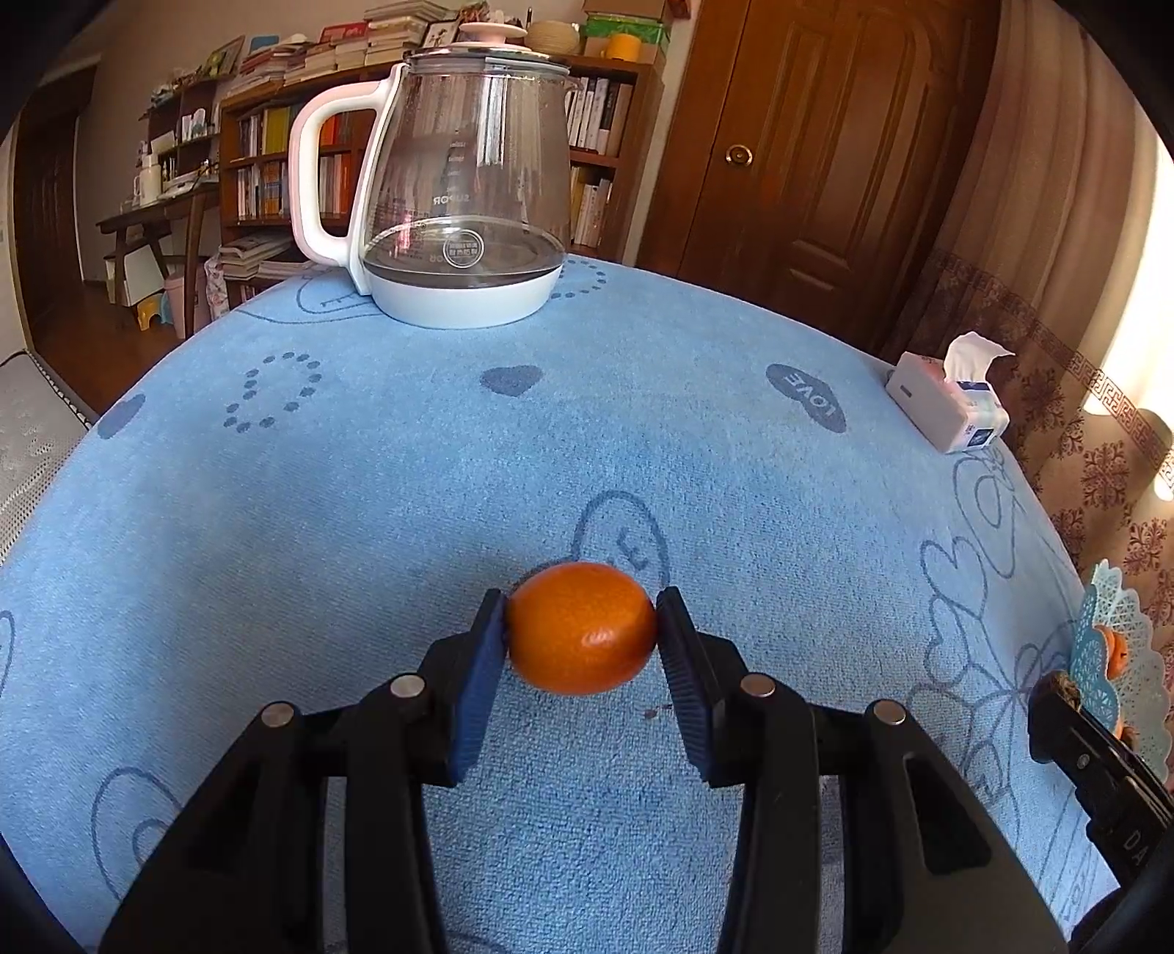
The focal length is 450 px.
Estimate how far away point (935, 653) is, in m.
0.159
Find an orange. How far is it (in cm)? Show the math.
Position in the image: (580, 624)
Edge pixels: (508, 636), (655, 620)
Span in pixels = sqrt((655 - 508)^2 + (636 - 620)^2) = 148 px
Physical span ≈ 3.7 cm
Depth = focal length * physical span / span in pixels = 450 * 3.7 / 148 = 11.2 cm
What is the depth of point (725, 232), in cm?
109.9
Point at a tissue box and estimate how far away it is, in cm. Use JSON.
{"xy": [960, 415], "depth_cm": 27.4}
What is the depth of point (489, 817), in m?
0.100
